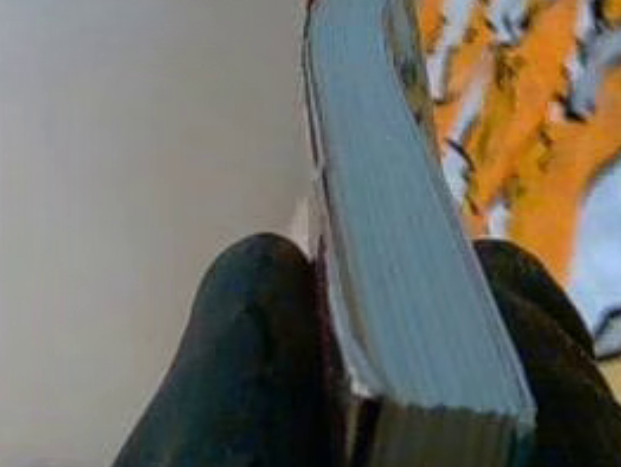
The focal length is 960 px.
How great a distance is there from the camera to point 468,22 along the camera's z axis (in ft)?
2.905

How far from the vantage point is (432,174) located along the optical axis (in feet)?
0.261

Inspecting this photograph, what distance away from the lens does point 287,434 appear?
0.066 meters

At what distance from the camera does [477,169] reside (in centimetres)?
71.8

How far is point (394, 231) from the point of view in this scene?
73 millimetres

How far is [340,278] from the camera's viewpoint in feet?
0.226

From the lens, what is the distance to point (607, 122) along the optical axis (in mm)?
479

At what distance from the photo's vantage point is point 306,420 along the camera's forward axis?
0.221ft

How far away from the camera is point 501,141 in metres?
0.682
